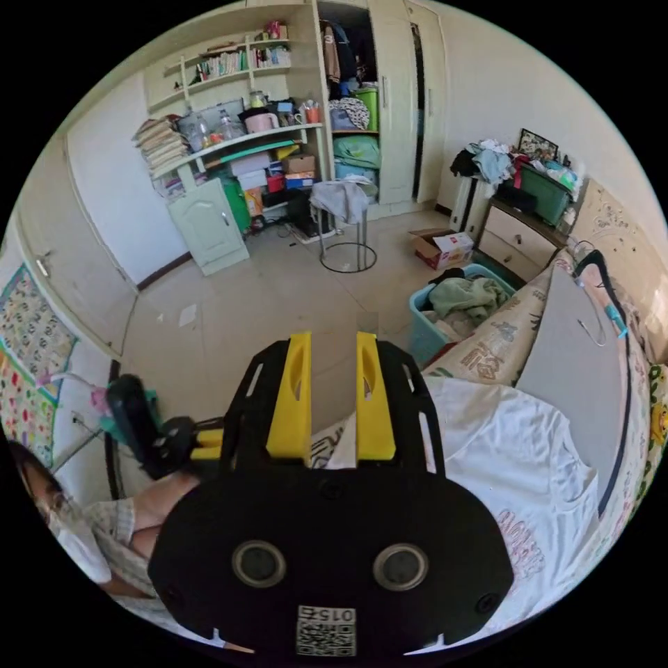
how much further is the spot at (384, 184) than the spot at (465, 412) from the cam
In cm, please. 111.2
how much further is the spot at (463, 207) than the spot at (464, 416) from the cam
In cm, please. 86.2
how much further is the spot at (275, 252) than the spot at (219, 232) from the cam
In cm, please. 28.9
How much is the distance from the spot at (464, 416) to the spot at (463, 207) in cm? 157.6
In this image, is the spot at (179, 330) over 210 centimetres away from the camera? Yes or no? No
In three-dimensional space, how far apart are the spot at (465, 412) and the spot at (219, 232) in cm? 155.9
